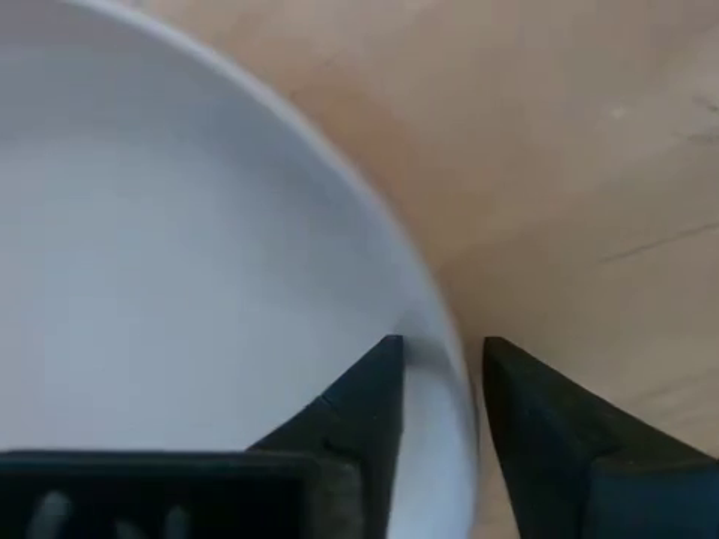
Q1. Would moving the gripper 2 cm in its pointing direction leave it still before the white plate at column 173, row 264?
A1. Nope

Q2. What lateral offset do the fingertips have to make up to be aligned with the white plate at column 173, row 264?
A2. That's 6.5 cm left.

